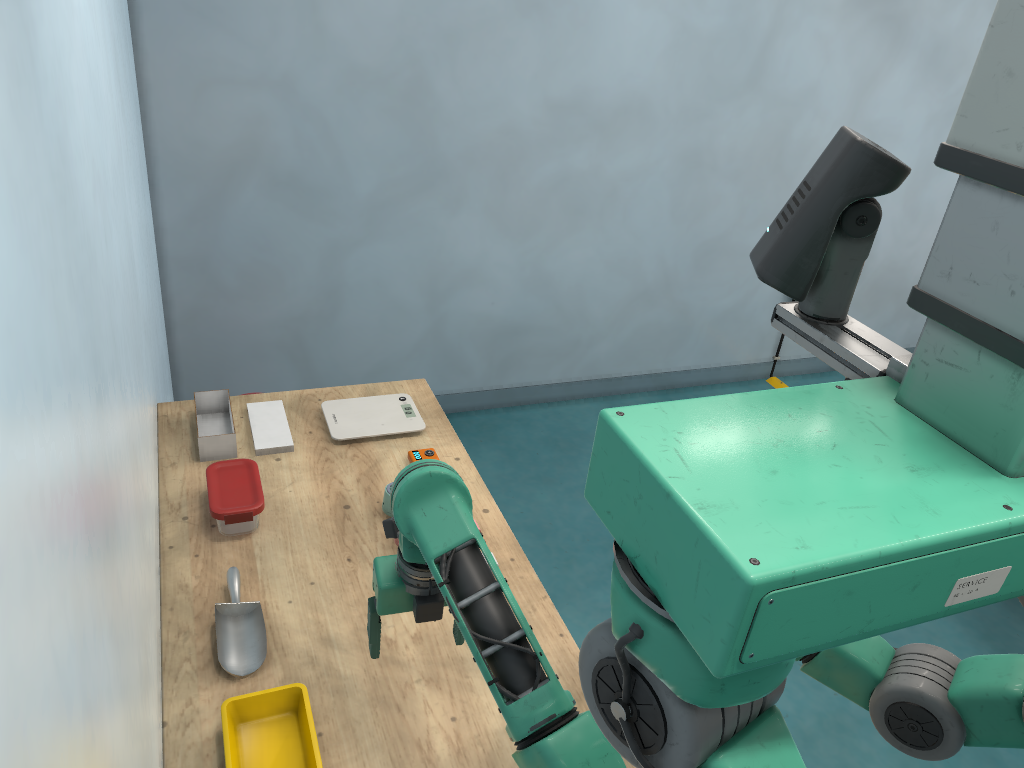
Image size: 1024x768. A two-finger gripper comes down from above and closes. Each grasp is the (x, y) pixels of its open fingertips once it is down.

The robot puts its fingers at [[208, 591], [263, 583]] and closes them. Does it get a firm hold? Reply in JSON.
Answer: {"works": false, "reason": "off_balance"}

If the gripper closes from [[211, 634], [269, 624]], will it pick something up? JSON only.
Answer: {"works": true}

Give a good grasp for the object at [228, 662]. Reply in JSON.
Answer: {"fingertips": [[210, 629], [268, 618]]}

